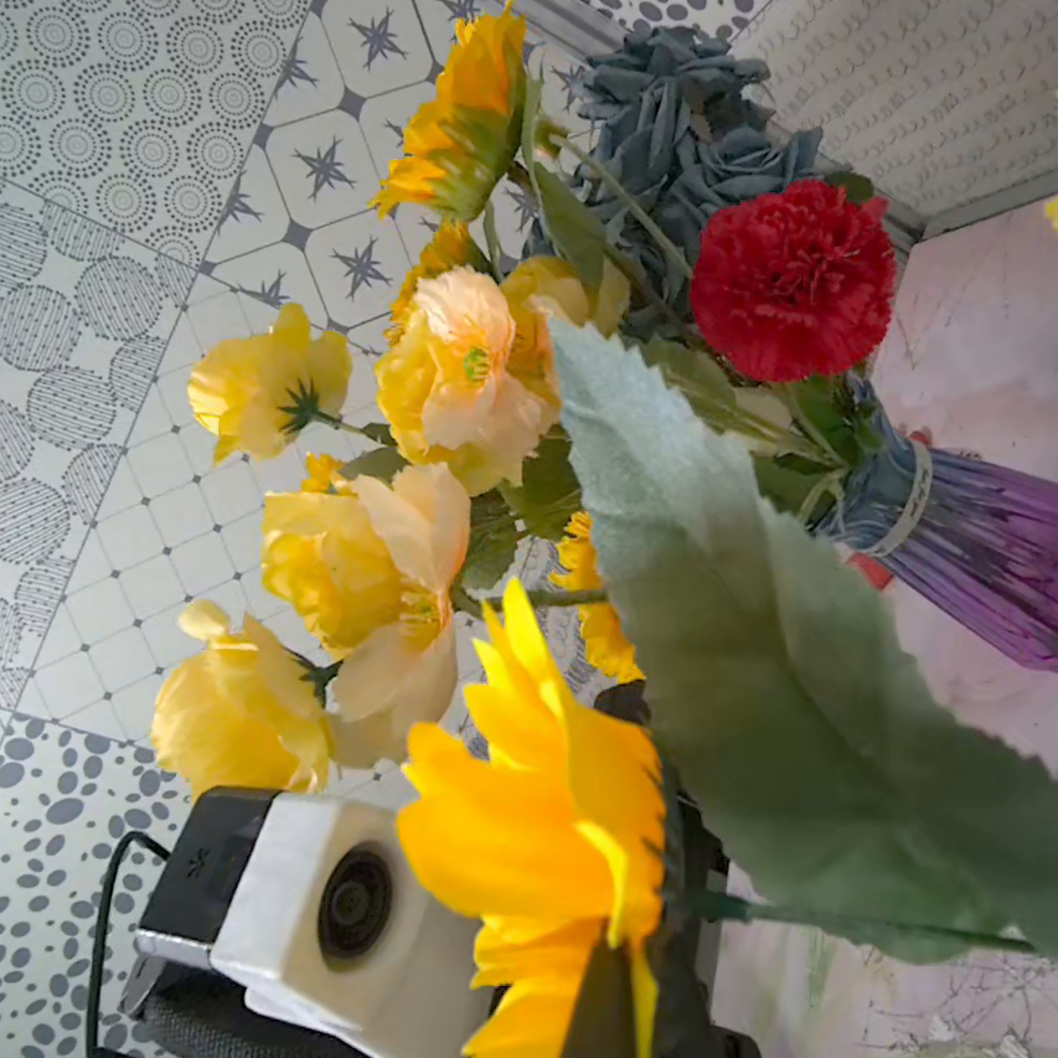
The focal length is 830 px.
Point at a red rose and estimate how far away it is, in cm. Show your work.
Position in the image: (790, 294)
Edges: (690, 300), (894, 262)
Apparent size = √((894 − 690)² + (300 − 262)²) = 208 px
Actual size ≈ 7.1 cm
Depth = focal length × actual size / apparent size = 830 × 7.1 / 208 = 28.3 cm
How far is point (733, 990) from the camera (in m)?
0.696
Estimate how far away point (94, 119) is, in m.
0.639
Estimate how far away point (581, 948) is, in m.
0.104
